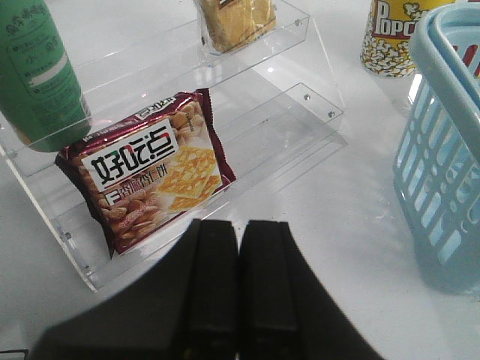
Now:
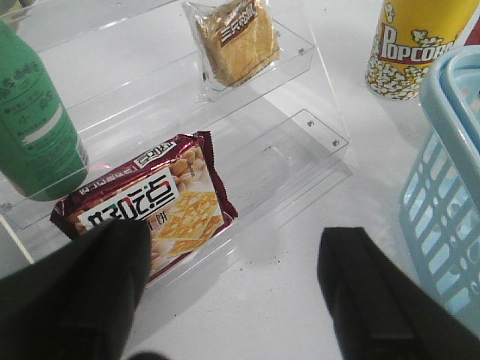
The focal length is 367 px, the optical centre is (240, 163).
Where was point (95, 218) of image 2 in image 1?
[98, 163]
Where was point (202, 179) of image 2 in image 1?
[201, 135]
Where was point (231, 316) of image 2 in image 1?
hidden
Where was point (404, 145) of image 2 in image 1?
[398, 118]
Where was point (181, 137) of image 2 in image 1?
[180, 94]
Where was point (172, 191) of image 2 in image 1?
[172, 144]
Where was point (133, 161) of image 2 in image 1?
[134, 115]
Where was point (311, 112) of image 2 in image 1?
[307, 86]
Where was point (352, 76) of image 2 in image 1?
[347, 56]
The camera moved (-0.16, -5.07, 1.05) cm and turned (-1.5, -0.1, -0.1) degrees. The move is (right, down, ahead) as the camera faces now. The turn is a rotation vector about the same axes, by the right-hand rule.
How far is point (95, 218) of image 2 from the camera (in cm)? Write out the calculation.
Same point in image 1: (98, 163)
Lens distortion: small
Without the rotation = (98, 163) rotated by (1.5, 0.1, 0.1) degrees = (99, 153)
Parallax in y = 153 − 218 = -65 px
Pixels from centre = 153 − 163 = -10 px
Depth = (focal length × move down − pixels from centre × move ahead) / parallax = (367 × (-5.07) − (-10) × 1.05) / (-65) = (-1860.69 − (-10.5)) / (-65) = -1850.19 / (-65) = 28.5 cm
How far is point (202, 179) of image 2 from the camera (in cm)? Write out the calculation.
Same point in image 1: (201, 135)
Lens distortion: small
Without the rotation = (201, 135) rotated by (1.5, 0.1, 0.1) degrees = (202, 125)
Parallax in y = 125 − 179 = -54 px
Pixels from centre = 125 − 163 = -38 px
Depth = (focal length × move down − pixels from centre × move ahead) / parallax = (367 × (-5.07) − (-38) × 1.05) / (-54) = (-1860.69 − (-39.9)) / (-54) = -1820.79 / (-54) = 33.7 cm
